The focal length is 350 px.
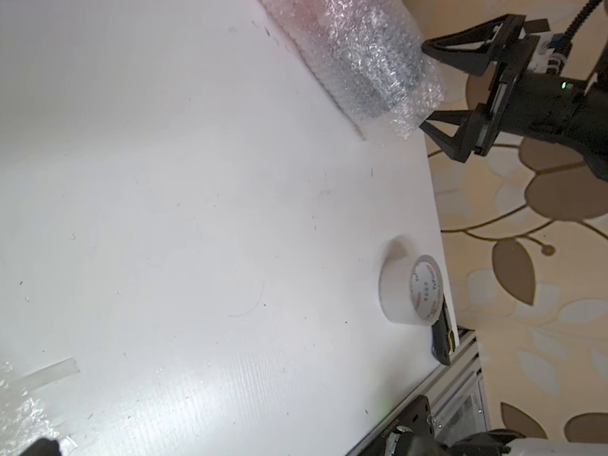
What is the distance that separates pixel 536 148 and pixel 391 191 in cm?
22.9

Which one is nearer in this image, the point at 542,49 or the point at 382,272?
the point at 542,49

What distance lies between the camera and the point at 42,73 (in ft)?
0.791

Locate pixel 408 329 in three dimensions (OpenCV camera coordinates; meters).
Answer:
(0.156, 0.151, 0.580)

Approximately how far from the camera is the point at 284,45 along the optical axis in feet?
1.467

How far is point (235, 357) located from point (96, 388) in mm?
135

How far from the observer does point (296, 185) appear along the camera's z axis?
1.423 ft

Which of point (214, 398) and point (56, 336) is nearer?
point (56, 336)

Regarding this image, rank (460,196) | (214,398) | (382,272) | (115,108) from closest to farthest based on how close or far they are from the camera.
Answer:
(115,108) < (214,398) < (382,272) < (460,196)

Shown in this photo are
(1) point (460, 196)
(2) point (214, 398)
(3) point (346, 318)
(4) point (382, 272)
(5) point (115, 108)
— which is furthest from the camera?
(1) point (460, 196)

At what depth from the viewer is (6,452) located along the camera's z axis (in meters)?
0.191

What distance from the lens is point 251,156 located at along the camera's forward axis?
385 millimetres

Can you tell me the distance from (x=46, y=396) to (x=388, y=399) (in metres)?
0.448

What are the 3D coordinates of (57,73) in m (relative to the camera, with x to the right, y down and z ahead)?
(-0.191, -0.113, 0.249)

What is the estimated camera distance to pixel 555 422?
0.698 m

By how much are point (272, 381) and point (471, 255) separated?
496mm

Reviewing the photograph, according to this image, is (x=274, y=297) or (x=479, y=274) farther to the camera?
(x=479, y=274)

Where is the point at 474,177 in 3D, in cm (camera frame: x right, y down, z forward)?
(28.6, -7.9, 69.1)

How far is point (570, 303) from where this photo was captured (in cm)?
65.2

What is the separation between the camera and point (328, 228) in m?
0.468

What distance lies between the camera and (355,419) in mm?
466

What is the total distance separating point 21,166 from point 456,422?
2.404 ft

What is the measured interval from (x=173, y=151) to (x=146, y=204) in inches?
2.21
